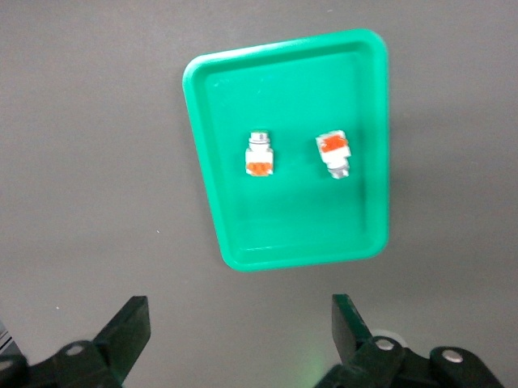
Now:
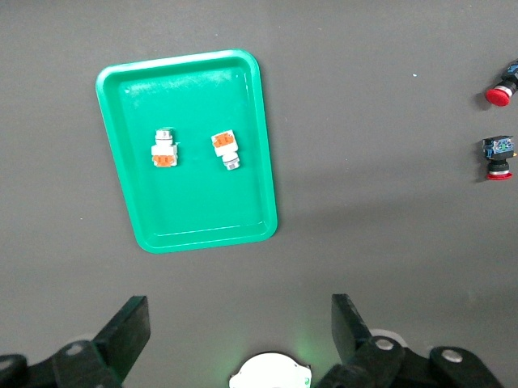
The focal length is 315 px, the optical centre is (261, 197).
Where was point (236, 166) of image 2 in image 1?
[345, 173]
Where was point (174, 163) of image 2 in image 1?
[271, 171]
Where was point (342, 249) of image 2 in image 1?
[458, 266]
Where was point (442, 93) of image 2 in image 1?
out of view
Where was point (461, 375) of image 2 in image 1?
on the gripper
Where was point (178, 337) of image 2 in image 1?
[259, 356]
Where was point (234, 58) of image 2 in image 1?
[354, 42]
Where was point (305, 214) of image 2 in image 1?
[418, 227]
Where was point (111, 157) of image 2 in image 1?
[194, 163]
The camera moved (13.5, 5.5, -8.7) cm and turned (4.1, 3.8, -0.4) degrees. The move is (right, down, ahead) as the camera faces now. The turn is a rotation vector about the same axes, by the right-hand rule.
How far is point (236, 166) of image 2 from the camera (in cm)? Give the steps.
Same point in image 1: (345, 173)
Lens distortion: small
Without the rotation = (345, 173) rotated by (-4.1, -3.8, 0.4) degrees = (323, 196)
Shift in x = 323 - 236 = 87 px
Pixels from centre = 323 - 261 = 62 px
Depth = (focal length * move right - pixels from centre * move ahead) / shift = (315 * 13.5 - 62 * (-8.7)) / 87 = (4252.5 - (-539.4)) / 87 = 4791.9 / 87 = 55.1 cm
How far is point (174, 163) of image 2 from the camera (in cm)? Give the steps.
Same point in image 1: (271, 171)
Lens distortion: small
Without the rotation = (271, 171) rotated by (-4.1, -3.8, 0.4) degrees = (250, 194)
Shift in x = 250 - 174 = 76 px
Pixels from centre = 250 - 261 = -11 px
Depth = (focal length * move right - pixels from centre * move ahead) / shift = (315 * 13.5 - (-11) * (-8.7)) / 76 = (4252.5 - 95.7) / 76 = 4156.8 / 76 = 54.7 cm
